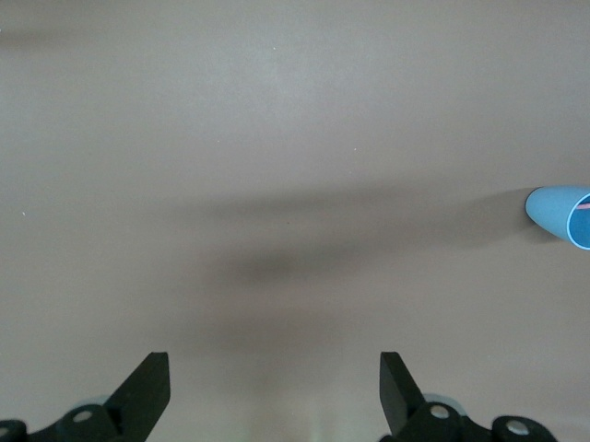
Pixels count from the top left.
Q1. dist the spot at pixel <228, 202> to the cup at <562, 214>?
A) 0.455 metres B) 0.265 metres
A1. A)

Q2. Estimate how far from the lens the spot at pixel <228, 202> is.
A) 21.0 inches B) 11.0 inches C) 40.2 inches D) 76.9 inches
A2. A)

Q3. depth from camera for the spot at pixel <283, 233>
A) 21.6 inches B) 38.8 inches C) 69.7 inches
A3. A)

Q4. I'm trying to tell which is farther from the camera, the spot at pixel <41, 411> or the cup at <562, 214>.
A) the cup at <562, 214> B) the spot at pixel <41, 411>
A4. B)

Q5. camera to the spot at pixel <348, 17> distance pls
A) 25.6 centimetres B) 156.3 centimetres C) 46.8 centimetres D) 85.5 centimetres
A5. C)

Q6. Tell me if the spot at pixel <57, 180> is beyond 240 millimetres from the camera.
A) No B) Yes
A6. B)

